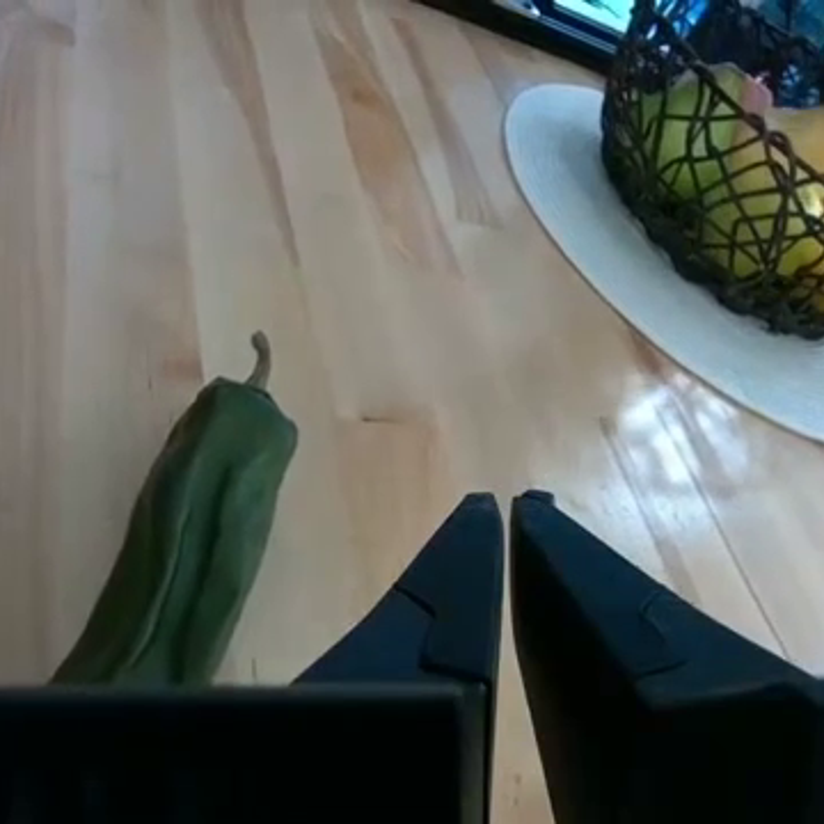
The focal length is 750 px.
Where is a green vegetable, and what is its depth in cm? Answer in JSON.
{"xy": [165, 614], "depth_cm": 16.8}
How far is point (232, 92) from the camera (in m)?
0.370
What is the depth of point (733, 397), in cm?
39.8
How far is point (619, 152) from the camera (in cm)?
48.1
